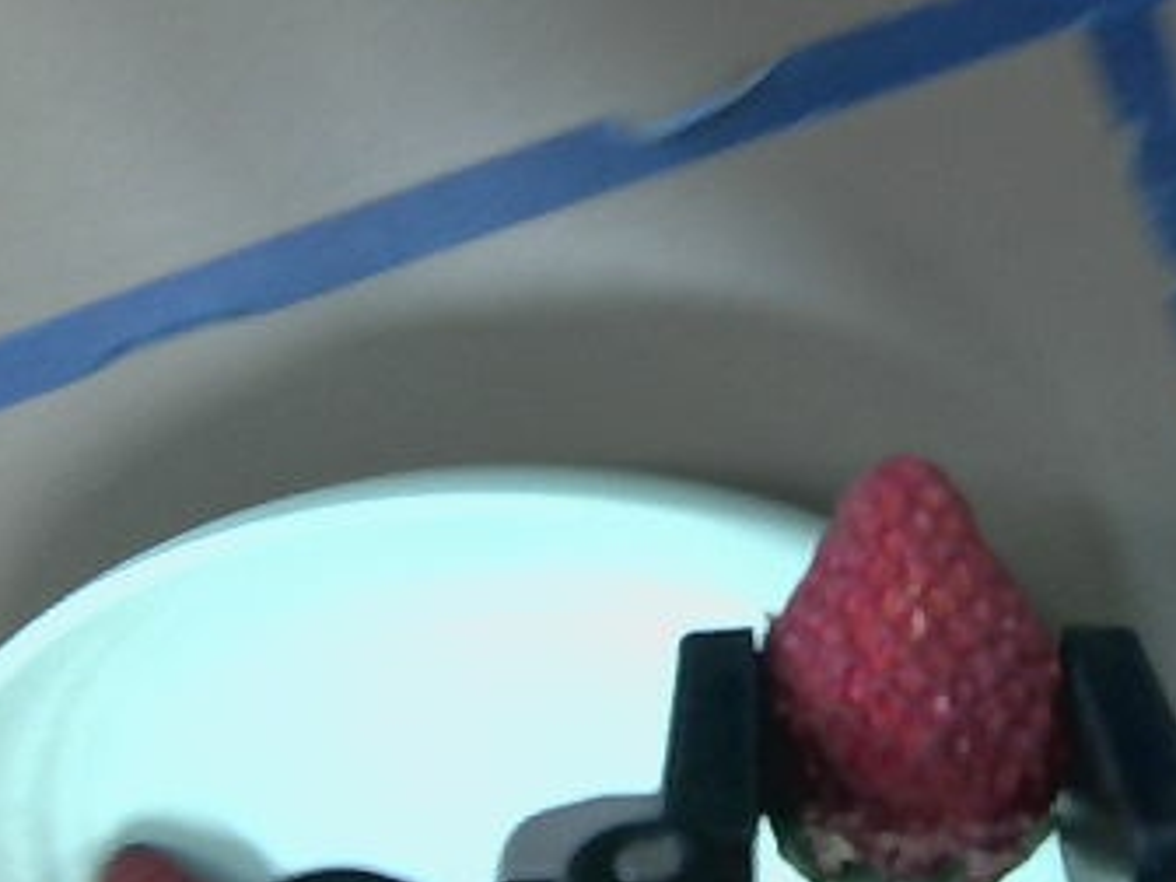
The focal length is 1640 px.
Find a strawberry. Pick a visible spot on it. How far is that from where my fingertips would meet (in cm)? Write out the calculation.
Where the fingertips would meet: at (913, 725), depth ≈ 15.9 cm
Strawberry: at (915, 691), depth ≈ 13.9 cm
Ahead = object depth − fingertip depth = 13.9 − 15.9 = -2.0 cm
Right of the fingertips ≈ -0.1 cm
Down from the fingertips ≈ -0.8 cm
Distance = √(ahead² + right² + down²) = √((-2.0)² + (-0.1)² + (-0.8)²) = 2.2 cm
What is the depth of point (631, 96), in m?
0.201
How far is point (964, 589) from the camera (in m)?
0.146
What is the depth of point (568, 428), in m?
0.225
